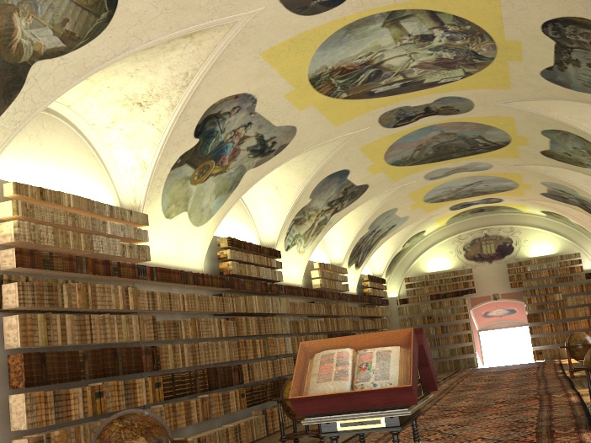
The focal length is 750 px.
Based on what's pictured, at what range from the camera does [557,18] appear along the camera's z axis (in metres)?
12.7

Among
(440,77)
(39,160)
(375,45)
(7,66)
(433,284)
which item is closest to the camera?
(7,66)

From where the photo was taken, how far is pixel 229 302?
17577 millimetres

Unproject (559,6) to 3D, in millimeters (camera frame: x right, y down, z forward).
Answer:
(4290, -3495, 12211)

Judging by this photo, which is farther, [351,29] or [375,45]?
[375,45]

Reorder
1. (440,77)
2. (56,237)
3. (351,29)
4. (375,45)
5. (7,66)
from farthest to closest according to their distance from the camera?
(440,77) > (375,45) > (351,29) > (56,237) > (7,66)

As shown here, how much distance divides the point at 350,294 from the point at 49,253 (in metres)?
19.0

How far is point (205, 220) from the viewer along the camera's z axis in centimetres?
1741

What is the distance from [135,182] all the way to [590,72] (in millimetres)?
9194

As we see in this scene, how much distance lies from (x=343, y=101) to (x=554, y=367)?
54.5 feet

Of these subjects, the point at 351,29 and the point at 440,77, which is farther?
the point at 440,77

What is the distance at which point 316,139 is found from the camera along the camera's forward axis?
18.7 meters

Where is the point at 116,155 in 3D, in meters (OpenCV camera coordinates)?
(-3.44, -1.27, 14.39)

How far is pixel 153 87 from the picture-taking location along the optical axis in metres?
13.3

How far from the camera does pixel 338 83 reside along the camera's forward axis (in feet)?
52.5

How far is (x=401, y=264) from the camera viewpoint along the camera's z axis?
3865 centimetres

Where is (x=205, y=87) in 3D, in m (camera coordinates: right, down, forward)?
(-1.63, -2.44, 13.60)

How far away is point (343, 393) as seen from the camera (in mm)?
7276

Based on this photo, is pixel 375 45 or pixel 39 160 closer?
pixel 39 160

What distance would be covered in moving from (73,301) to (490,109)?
12.0 meters

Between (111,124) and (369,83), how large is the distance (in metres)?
5.80

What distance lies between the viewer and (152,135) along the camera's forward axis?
1405 cm

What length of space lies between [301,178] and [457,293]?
18.2 m
